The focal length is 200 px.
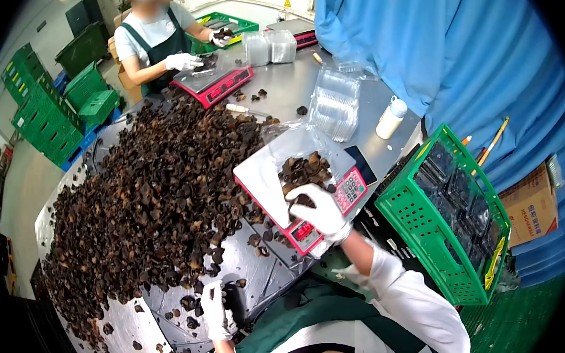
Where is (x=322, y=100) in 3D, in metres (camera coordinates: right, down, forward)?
(0.148, -0.280, 0.693)

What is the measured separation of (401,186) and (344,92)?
44.7cm

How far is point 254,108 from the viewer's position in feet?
2.599

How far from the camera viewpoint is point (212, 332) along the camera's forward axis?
343 mm

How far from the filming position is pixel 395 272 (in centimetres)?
32.4

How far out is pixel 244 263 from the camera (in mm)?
535

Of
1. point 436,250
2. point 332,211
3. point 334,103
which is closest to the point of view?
point 332,211

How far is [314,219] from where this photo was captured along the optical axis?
0.369 m

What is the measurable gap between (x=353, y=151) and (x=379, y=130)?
0.527 feet

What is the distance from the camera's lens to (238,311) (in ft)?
1.570

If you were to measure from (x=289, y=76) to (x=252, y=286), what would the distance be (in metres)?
0.972

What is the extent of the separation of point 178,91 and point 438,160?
3.843ft

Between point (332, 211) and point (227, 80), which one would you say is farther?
point (227, 80)

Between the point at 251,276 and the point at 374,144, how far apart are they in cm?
67.1

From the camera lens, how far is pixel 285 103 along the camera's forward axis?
0.838 m

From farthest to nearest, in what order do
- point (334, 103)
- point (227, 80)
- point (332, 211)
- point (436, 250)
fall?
point (227, 80) > point (334, 103) > point (436, 250) > point (332, 211)

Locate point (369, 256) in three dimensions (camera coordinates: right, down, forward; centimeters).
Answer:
(17.6, 16.1, 35.0)

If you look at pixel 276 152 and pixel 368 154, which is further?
pixel 368 154

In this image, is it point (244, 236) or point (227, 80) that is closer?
point (244, 236)

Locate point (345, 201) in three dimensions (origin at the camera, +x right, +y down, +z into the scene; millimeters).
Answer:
(188, 75, 576)

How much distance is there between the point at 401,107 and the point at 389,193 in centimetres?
34.3

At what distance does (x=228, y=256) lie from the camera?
545 mm

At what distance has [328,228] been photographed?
365 millimetres
